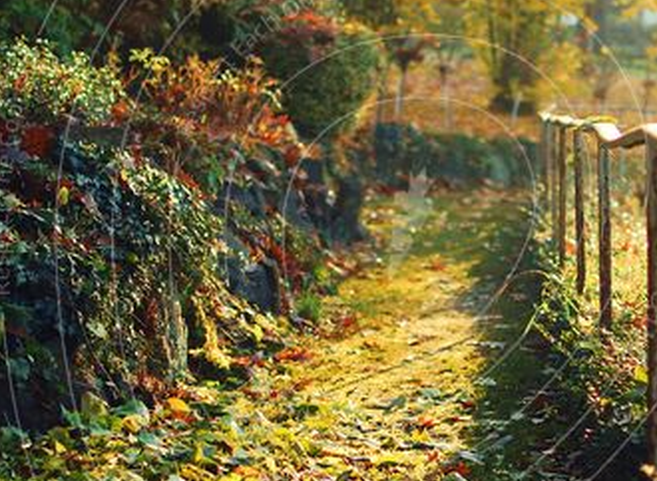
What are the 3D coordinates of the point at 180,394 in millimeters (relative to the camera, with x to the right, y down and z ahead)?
(-695, 726, 6852)

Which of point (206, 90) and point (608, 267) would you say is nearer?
point (608, 267)

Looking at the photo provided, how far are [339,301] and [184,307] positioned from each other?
2.39 meters

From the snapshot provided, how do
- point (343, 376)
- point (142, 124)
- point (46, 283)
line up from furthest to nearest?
point (142, 124) > point (343, 376) > point (46, 283)

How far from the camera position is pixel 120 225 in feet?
22.5

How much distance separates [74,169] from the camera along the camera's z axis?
6.90 m

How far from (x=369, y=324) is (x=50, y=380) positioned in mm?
3303

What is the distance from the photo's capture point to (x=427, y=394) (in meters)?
7.00

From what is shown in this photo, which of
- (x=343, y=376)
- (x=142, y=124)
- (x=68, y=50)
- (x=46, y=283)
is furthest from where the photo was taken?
(x=68, y=50)

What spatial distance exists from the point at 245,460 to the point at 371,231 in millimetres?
7418

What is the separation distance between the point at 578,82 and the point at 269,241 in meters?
13.6

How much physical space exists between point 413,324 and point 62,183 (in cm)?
291

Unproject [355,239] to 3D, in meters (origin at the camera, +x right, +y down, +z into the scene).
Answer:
(0.23, -0.01, 12.46)

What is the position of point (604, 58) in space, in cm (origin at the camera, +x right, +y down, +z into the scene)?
(483, -319, 2532)

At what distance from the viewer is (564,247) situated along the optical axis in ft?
30.3

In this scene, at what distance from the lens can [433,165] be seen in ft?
57.3

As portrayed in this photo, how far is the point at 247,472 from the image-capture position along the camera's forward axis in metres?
5.62

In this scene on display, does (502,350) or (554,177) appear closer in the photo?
(502,350)

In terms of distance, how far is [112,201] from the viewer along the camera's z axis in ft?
22.6

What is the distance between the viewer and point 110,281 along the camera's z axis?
645 cm

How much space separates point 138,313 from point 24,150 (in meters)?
0.92

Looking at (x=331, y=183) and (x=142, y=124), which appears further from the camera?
(x=331, y=183)

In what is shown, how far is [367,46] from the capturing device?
13.0 metres
